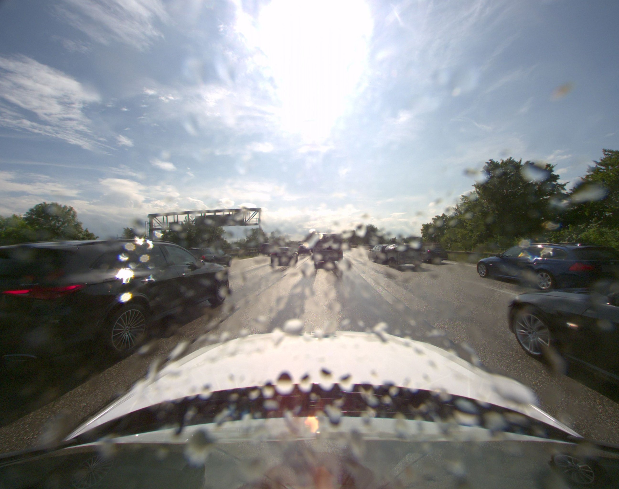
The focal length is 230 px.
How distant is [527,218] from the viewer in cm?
1858

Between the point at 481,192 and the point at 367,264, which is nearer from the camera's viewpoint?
the point at 367,264

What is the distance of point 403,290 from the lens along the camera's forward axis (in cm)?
727

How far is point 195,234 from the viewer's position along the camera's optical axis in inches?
2427

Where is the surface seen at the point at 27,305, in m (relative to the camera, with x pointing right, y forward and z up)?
(-2.79, 2.26, -0.61)

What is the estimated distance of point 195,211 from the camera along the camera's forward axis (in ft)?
134

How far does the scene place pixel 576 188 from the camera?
17.6 metres

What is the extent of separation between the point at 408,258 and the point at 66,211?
46756mm

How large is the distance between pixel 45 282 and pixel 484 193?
26.1 meters

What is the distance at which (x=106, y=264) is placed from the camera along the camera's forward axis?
372cm

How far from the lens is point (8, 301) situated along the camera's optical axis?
2227 mm

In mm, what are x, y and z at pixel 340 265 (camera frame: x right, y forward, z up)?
(1953, 16676, -1591)

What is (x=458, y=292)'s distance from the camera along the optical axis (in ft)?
22.4

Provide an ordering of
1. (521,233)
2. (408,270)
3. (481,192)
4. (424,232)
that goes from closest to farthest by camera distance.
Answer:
(408,270) → (521,233) → (481,192) → (424,232)

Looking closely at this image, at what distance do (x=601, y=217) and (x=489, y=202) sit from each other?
704 cm

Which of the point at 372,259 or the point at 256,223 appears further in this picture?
the point at 256,223

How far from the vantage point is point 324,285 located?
8.41 meters

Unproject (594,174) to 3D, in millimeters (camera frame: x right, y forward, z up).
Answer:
(17460, 14434, 4204)

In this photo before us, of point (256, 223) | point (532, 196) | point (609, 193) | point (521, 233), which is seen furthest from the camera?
point (256, 223)

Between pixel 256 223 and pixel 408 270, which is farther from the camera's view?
pixel 256 223

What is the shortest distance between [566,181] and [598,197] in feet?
17.0

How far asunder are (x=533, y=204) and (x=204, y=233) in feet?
214

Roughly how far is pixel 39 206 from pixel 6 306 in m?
44.8
